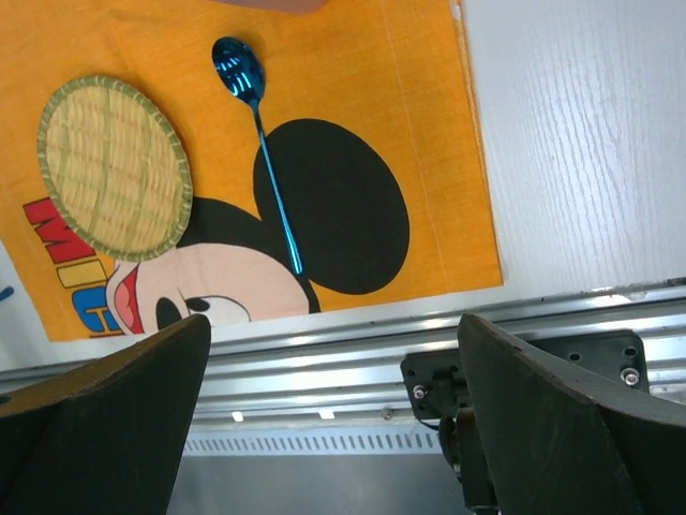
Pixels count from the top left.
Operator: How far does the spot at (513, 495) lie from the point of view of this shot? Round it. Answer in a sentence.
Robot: The camera sees the spot at (513, 495) at a depth of 10 cm.
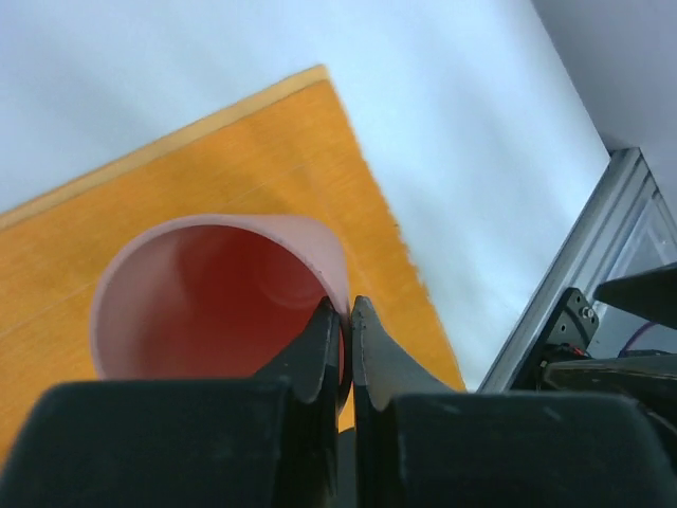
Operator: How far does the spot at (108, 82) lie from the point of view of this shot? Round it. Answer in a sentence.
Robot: The camera sees the spot at (108, 82) at a depth of 23 cm.
